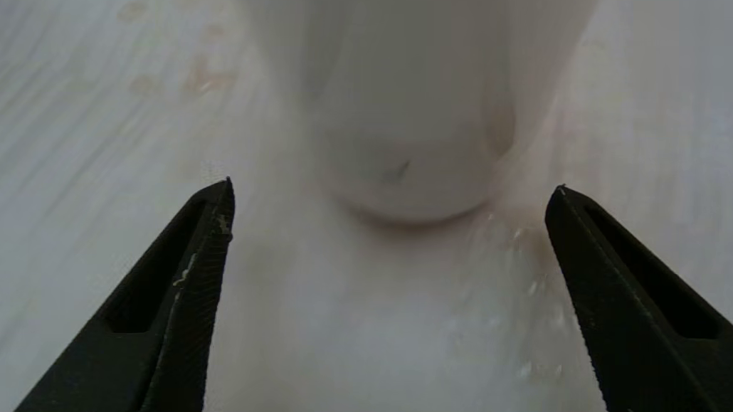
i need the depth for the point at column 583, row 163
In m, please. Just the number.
0.146

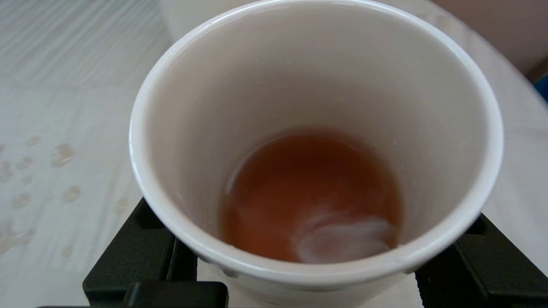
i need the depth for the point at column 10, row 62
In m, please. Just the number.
0.242

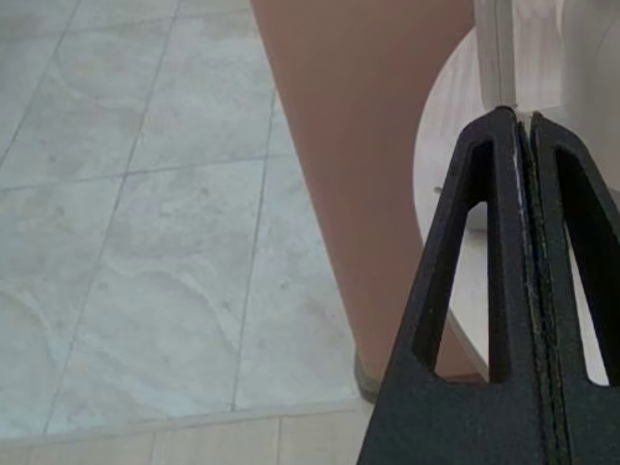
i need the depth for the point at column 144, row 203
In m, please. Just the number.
1.669

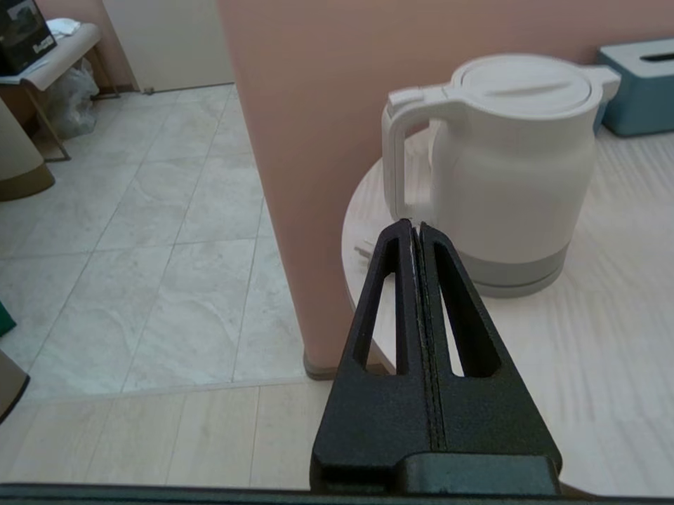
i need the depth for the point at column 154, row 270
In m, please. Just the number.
1.593

